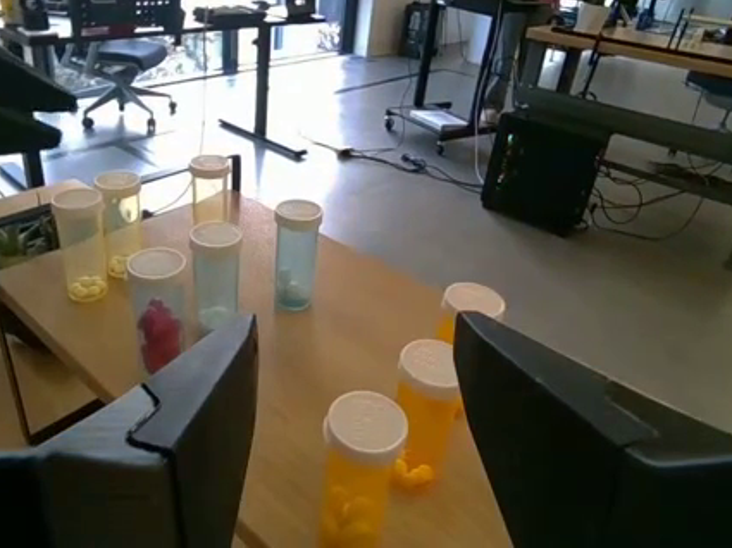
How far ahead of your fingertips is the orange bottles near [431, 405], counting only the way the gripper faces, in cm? 7.1 cm
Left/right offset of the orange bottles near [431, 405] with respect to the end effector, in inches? 1.3 in right
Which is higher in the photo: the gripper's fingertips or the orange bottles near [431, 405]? the gripper's fingertips
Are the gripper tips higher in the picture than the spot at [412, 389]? yes
